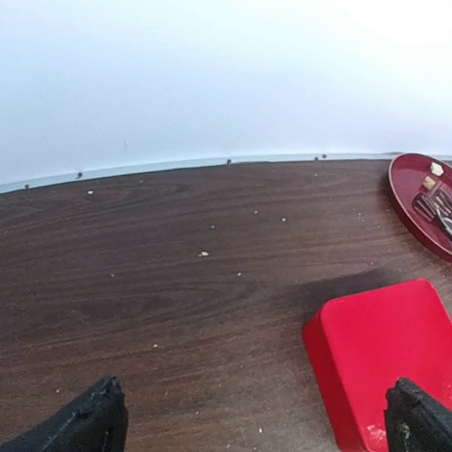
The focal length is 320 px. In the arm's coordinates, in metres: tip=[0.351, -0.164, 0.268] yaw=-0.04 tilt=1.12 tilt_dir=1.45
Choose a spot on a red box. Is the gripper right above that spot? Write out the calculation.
Red box: pixel (367, 339)
Spot straight below the gripper: (214, 436)
Gap right in the image ≈ 0.157 m
Gap up in the image ≈ 0.098 m
Image right, in the arm's axes = (cos(yaw), sin(yaw)) = (cos(-0.04), sin(-0.04)) = (0.999, -0.040)
Image up, in the arm's axes = (-sin(yaw), cos(yaw)) = (0.040, 0.999)
Move = gap right × image right + gap up × image up = 0.157 × (0.999, -0.040) + 0.098 × (0.040, 0.999) = (0.161, 0.092) m
New position = tip + move = (0.351, -0.164) + (0.161, 0.092) = (0.512, -0.072) m
Length of the move = √(0.161² + 0.092²) = 0.185 m
Lined up (within 0.02 m)? 0.185 ≥ 0.02, so no
